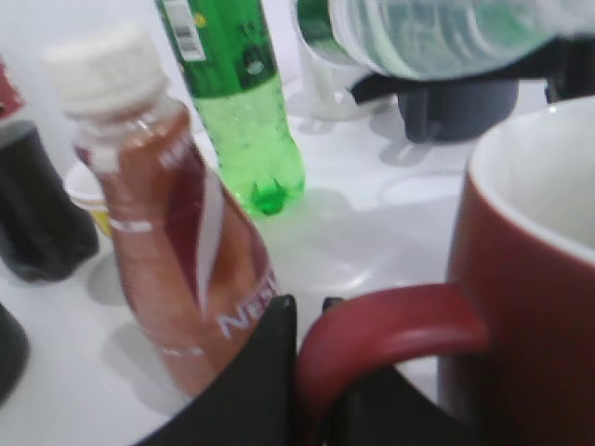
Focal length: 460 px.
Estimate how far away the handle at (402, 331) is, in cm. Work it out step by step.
True size ≈ 3.3 cm
Opposite edges: (297, 392), (463, 297)
Size in the image = sqrt((463 - 297)^2 + (392 - 297)^2) = 191 px
Distance = focal length * true size / size in the image = 460 * 3.3 / 191 = 7.9 cm
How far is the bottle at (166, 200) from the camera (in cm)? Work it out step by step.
True size ≈ 3.7 cm
Opposite edges: (111, 228), (216, 176)
Size in the image = sqrt((216 - 111)^2 + (228 - 176)^2) = 117 px
Distance = focal length * true size / size in the image = 460 * 3.7 / 117 = 14.5 cm
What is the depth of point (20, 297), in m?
0.30
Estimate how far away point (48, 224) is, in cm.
29.7
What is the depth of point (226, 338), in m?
0.16
